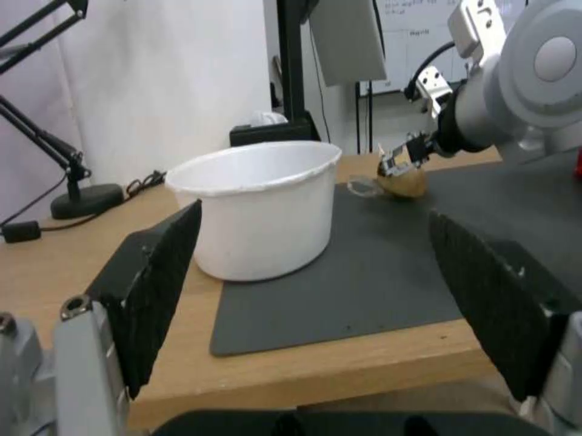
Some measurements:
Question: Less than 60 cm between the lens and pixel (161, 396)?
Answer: Yes.

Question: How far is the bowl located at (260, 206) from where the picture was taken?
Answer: From the look of it, the bowl located at (260, 206) is 29.8 cm from the camera.

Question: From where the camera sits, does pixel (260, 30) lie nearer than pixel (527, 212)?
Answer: No.

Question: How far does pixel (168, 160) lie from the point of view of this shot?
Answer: The depth of pixel (168, 160) is 84.1 cm.

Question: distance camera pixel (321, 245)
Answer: The camera's distance to pixel (321, 245) comes out to 36.3 cm.

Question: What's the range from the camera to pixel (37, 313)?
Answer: From the lens, pixel (37, 313) is about 33.6 cm away.

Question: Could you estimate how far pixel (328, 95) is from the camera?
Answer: The camera sees pixel (328, 95) at a depth of 298.7 cm.

